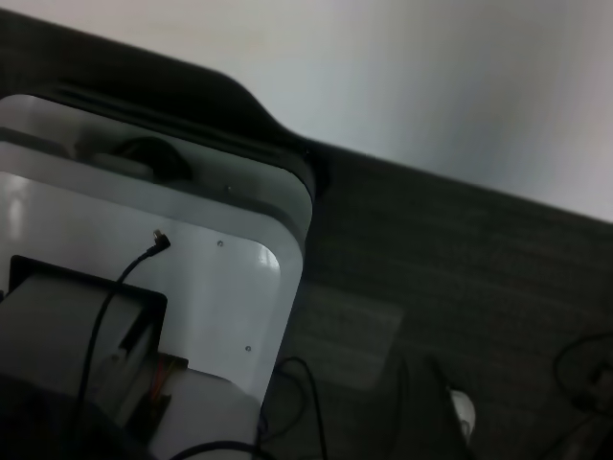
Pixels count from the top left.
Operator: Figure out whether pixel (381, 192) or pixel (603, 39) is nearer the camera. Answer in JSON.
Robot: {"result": "pixel (603, 39)"}
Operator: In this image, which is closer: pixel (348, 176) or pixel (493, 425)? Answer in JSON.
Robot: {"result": "pixel (348, 176)"}
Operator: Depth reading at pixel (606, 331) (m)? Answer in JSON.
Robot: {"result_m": 1.31}
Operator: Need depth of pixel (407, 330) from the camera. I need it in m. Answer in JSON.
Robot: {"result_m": 1.33}
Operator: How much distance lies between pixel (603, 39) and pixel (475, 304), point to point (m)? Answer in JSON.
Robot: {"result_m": 1.01}
